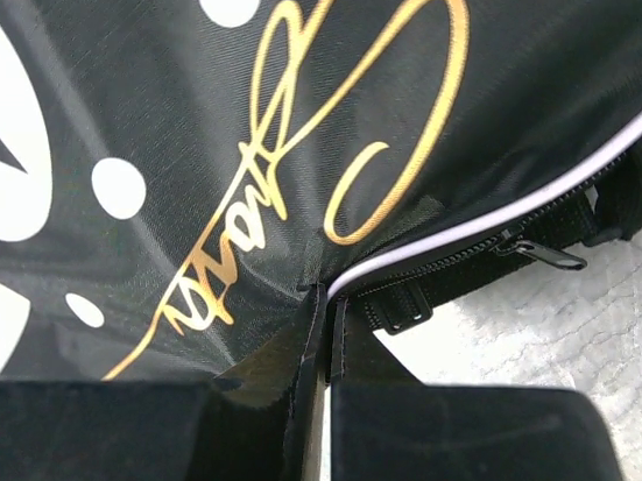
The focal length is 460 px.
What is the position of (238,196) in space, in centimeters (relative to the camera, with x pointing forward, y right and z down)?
(16.1, -2.8, -1.5)

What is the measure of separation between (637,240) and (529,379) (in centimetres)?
5.7

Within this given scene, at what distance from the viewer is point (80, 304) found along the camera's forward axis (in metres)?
0.206

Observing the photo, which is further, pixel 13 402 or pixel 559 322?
pixel 559 322

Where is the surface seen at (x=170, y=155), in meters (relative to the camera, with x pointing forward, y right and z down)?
(0.166, -0.053, -0.030)

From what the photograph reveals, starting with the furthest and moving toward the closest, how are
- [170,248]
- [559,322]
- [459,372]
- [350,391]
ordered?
[170,248], [459,372], [559,322], [350,391]

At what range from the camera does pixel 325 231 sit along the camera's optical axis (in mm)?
146

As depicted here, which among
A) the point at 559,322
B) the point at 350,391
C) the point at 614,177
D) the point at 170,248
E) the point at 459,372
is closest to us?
the point at 350,391

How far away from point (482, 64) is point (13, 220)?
187 mm

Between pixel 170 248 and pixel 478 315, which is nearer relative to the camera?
pixel 478 315

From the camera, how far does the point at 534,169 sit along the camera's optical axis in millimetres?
121

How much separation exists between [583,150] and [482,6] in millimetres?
46

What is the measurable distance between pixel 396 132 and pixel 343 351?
0.068m

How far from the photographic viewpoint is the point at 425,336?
0.160 metres

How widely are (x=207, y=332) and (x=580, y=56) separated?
0.520 feet

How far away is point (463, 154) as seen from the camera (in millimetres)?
127

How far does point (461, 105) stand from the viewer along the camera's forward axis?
12.2cm

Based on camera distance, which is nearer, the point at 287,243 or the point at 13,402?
the point at 13,402

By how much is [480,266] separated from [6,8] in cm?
17.4

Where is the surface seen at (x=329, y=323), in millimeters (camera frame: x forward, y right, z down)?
(113, 2, 20)

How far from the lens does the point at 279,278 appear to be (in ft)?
0.540

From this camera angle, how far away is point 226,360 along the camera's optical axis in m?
0.187

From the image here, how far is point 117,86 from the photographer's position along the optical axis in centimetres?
16.2
